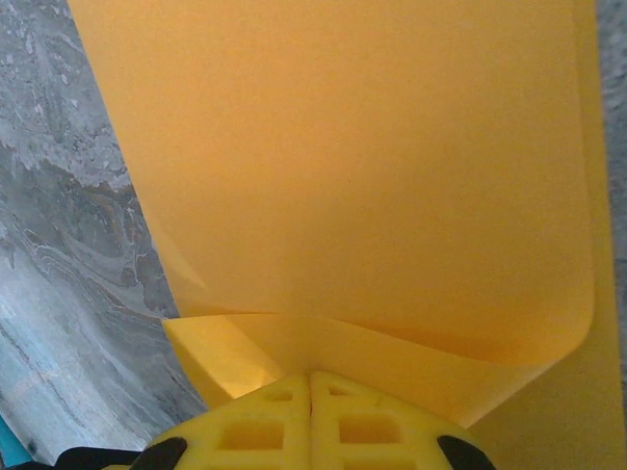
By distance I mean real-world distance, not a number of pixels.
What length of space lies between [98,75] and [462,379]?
10.9 centimetres

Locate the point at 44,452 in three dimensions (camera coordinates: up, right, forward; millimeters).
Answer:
(-154, -190, 280)

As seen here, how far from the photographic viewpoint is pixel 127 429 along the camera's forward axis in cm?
17.2

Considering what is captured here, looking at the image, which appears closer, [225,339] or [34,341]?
[225,339]

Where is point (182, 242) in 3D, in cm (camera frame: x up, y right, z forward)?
(-0.2, -3.4, 10.5)

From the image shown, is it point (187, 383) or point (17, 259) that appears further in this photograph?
point (17, 259)

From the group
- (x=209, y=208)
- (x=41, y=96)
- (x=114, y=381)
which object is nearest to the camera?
(x=209, y=208)

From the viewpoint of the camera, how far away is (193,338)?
11.5 cm

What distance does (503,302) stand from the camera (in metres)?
0.062

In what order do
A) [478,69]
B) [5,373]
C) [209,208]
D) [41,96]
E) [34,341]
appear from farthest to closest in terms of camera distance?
1. [5,373]
2. [34,341]
3. [41,96]
4. [209,208]
5. [478,69]

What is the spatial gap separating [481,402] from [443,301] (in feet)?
0.064

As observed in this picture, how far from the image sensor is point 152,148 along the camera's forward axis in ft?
0.325

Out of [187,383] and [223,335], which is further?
[187,383]

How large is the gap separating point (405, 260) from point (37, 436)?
0.320m

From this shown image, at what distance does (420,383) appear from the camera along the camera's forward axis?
0.248 ft

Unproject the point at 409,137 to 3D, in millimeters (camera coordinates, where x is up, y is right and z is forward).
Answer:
(15, 15, 63)

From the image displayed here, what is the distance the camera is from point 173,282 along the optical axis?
0.373 feet

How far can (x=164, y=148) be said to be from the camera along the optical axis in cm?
9.6

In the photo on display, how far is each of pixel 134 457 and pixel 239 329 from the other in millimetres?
57

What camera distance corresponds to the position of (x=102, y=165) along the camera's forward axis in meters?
0.115

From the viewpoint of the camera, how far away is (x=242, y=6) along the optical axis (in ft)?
0.234

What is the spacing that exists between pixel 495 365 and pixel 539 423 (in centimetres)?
1.1

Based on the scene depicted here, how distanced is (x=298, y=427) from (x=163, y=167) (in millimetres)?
68
